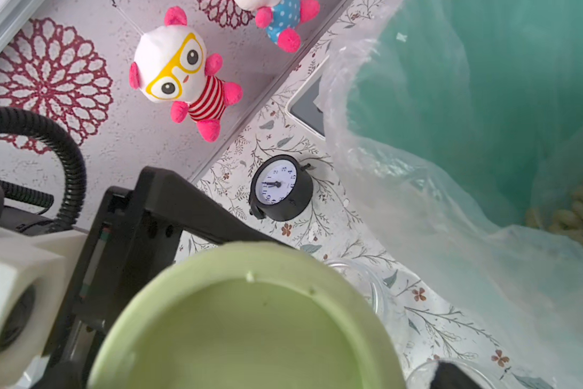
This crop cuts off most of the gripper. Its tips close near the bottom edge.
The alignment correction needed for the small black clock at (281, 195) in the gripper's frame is 3.1 cm to the right and 15.9 cm down.
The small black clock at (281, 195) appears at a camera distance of 51.5 cm.
